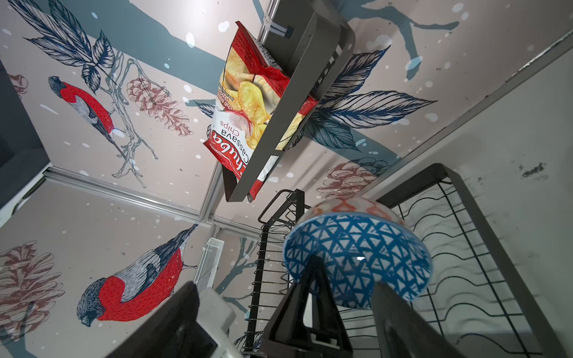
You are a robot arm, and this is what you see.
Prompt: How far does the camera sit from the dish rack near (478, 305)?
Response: It's about 29.8 cm away.

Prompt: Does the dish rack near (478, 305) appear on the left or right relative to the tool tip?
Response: Right, judging by the image.

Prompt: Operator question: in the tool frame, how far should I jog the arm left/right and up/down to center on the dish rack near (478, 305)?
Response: You'd move 28.6 cm to the right and 20.4 cm down.

